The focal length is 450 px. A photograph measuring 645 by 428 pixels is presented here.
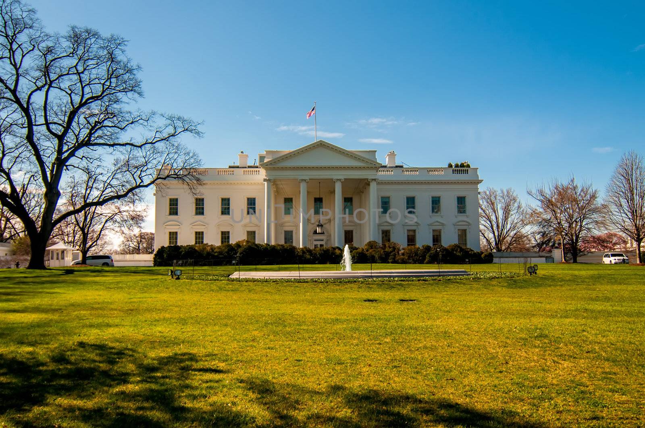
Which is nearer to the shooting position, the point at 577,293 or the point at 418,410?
the point at 418,410

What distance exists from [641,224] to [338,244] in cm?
3060

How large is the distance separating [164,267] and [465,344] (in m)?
27.6

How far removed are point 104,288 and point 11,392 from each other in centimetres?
1350

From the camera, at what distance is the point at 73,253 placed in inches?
2208

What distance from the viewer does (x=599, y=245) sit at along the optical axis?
63.2m

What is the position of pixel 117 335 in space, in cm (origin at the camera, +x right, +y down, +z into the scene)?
(-406, 242, 891)

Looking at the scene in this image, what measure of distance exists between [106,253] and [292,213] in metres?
45.5

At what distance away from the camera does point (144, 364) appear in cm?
704

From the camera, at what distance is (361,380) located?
639 centimetres

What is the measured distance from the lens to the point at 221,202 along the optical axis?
4806 centimetres

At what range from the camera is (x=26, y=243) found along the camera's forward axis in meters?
55.9

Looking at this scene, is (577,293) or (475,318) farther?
(577,293)

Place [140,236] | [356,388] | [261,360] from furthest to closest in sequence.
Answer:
[140,236] → [261,360] → [356,388]

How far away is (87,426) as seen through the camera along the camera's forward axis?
4.86 meters

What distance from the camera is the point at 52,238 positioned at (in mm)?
60188

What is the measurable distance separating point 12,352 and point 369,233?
38300 mm

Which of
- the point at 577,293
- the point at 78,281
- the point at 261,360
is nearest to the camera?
the point at 261,360

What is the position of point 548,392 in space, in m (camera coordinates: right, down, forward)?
(3.00, 2.37, 5.96)

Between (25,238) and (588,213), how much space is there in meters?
69.8

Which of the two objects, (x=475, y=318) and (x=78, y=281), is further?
(x=78, y=281)

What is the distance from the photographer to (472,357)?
756cm

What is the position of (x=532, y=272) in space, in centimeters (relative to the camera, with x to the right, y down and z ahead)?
(1086, 303, 2322)
